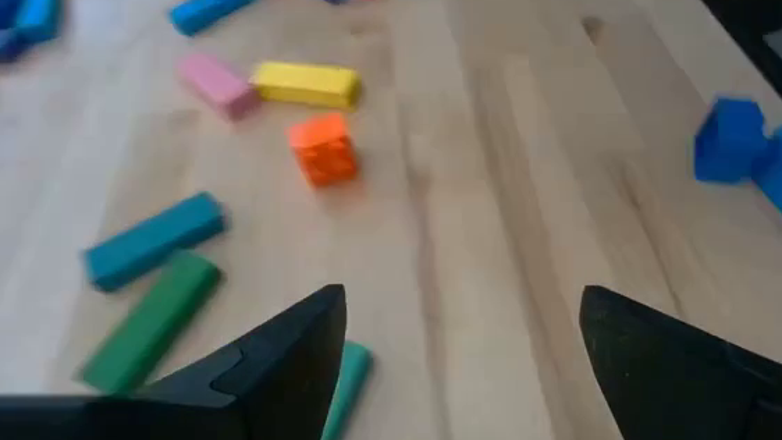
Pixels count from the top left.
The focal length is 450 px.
Prompt: Does a 10 mm opening suffice to grasp the yellow brick across its width?
Response: Nope.

Prompt: Which is closer: the yellow brick, the orange cube?
Response: The orange cube.

Prompt: how big is the yellow brick lengthwise
Response: Roughly 73 mm.

Prompt: How far do you reckon the orange cube seen at (x=323, y=146) is from the yellow brick seen at (x=308, y=80)?
Response: Roughly 81 mm.

